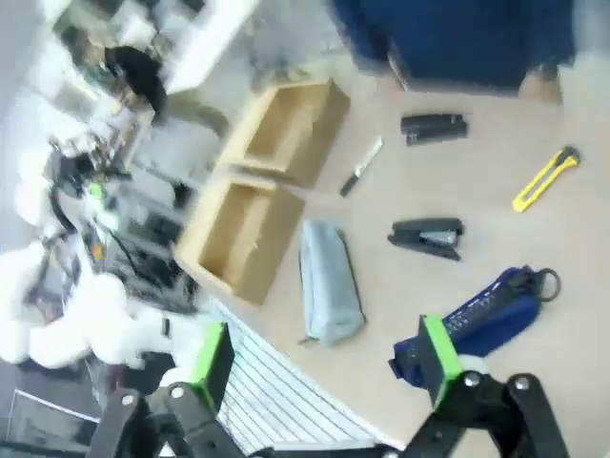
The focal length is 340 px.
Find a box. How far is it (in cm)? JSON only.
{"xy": [238, 233], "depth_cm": 85.7}
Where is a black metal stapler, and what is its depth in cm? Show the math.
Position in the image: (433, 236)
Opposite edges: (423, 252), (428, 219)
Span in pixels = √((428 - 423)² + (252 - 219)²) = 33 px
Real span ≈ 5.2 cm
Depth = focal length · real span / span in pixels = 340 · 5.2 / 33 = 53.6 cm
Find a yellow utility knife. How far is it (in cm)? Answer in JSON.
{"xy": [568, 157], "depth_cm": 39.7}
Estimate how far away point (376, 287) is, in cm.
56.3
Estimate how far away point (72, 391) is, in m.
2.968
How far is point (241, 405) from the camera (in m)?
0.844
